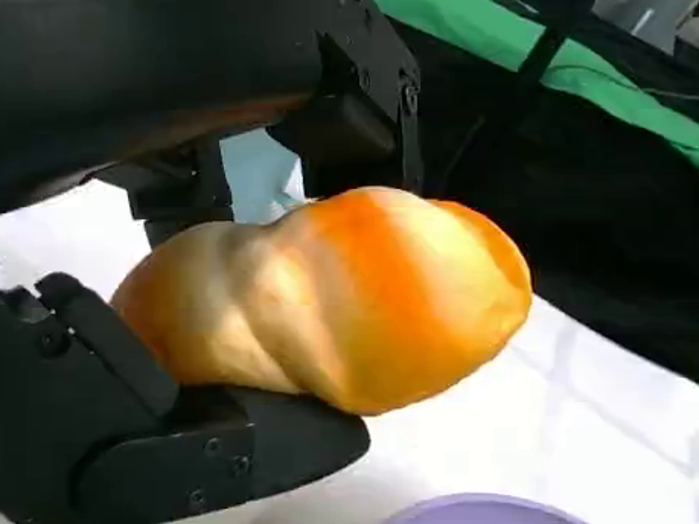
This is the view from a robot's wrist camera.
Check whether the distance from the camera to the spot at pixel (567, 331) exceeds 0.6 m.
no
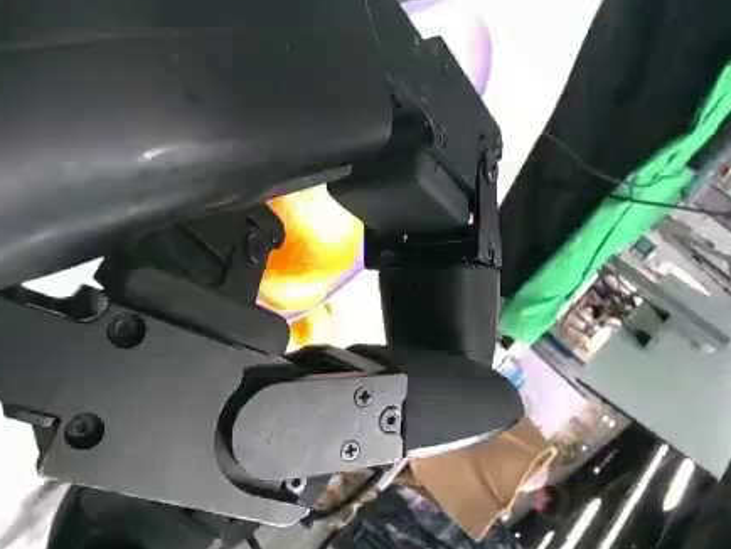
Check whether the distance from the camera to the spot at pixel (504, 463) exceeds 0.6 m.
yes
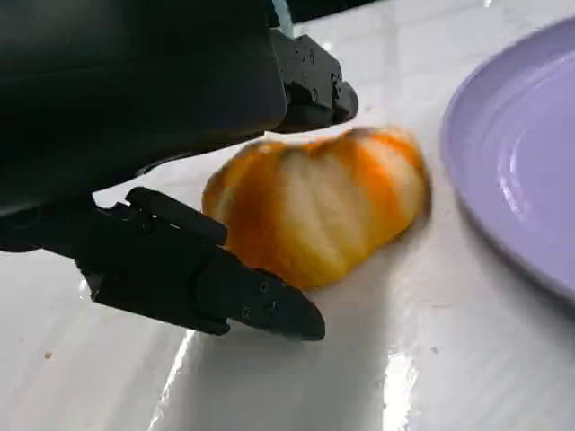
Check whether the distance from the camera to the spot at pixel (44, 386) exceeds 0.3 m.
no
